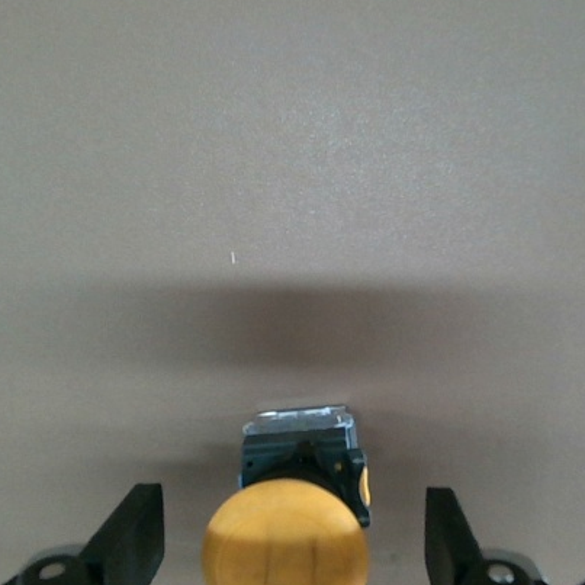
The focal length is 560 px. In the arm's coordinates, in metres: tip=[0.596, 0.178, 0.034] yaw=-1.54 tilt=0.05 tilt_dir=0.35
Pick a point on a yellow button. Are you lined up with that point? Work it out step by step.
Yellow button: at (286, 559)
Going straight down, the gripper lands at: (299, 510)
Offset right in the picture ≈ 0.000 m
Offset up in the picture ≈ 0.006 m, after correcting for the viewing angle (in raw pixels, the point is below the landing spot)
Picture right, in the arm's axes = (cos(yaw), sin(yaw)) = (cos(-1.54), sin(-1.54)) = (0.031, -1.000)
Picture up, in the arm's axes = (-sin(yaw), cos(yaw)) = (1.000, 0.031)
Move = offset right × picture right + offset up × picture up = 0.000 × (0.031, -1.000) + 0.006 × (1.000, 0.031) = (0.006, 0.000) m
Target = tip + move = (0.596, 0.178) + (0.006, 0.000) = (0.602, 0.178) m
Distance to move = √(0.006² + 0.000²) = 0.006 m
Lined up (within 0.02 m)? 0.006 < 0.02, so yes
